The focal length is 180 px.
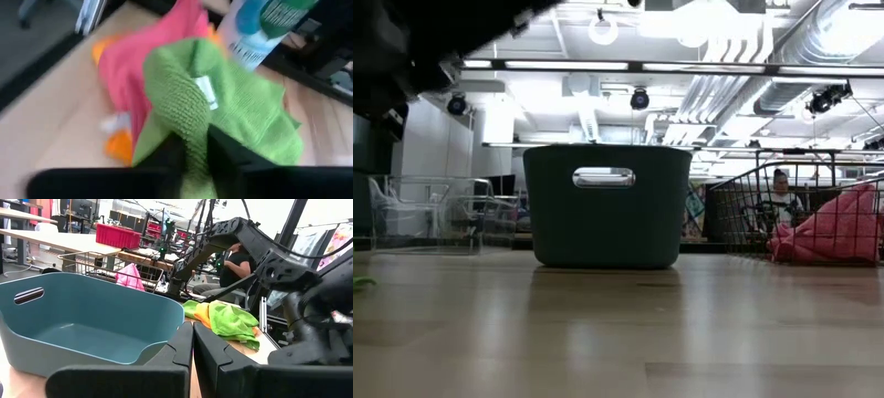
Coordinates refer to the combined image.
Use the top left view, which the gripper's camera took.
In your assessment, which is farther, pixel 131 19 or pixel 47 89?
pixel 131 19

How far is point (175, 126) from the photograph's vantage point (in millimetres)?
88

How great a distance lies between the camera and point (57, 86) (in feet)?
0.634

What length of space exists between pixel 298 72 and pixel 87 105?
345 millimetres

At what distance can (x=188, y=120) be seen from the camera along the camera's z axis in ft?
0.285

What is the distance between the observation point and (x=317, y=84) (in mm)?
325

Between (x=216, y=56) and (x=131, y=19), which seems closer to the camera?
(x=216, y=56)

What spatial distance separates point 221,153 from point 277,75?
31.4 centimetres

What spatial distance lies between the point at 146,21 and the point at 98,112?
0.190 metres

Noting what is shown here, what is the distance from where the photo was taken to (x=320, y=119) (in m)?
0.299

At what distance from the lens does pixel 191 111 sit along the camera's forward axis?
0.088 m

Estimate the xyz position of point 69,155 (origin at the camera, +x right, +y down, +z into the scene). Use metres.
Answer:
(-0.100, 0.050, 0.161)

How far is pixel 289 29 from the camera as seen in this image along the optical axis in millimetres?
190

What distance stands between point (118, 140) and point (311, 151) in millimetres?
263

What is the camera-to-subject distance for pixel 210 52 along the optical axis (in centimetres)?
13.2

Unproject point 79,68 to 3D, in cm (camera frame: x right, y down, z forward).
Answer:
(-12.1, -3.9, 21.5)

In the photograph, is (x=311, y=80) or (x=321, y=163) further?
(x=311, y=80)
